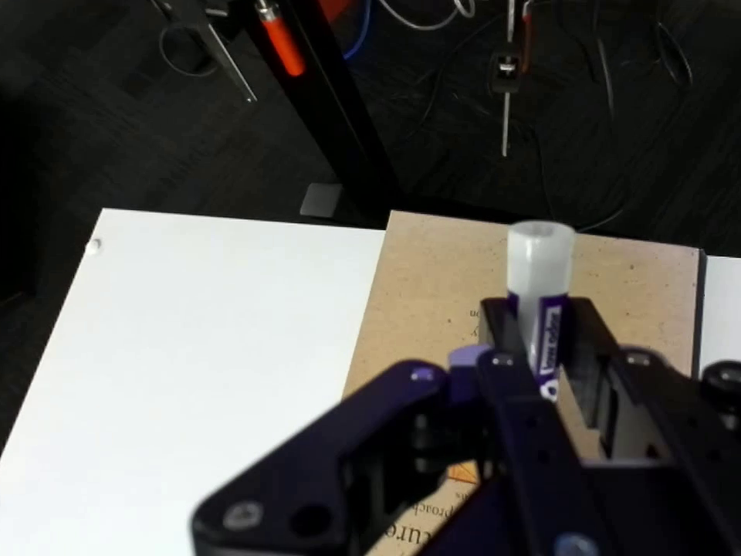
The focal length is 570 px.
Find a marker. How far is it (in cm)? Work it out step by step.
Pixel: (541, 240)
Opposite edges: (508, 307), (563, 312)
Span in pixels = sqrt((563 - 508)^2 + (312 - 307)^2) = 55 px
True span ≈ 1.6 cm
Depth = focal length * true span / span in pixels = 570 * 1.6 / 55 = 16.6 cm
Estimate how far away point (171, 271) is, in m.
0.49
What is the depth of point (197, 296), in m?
0.47
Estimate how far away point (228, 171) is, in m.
1.29
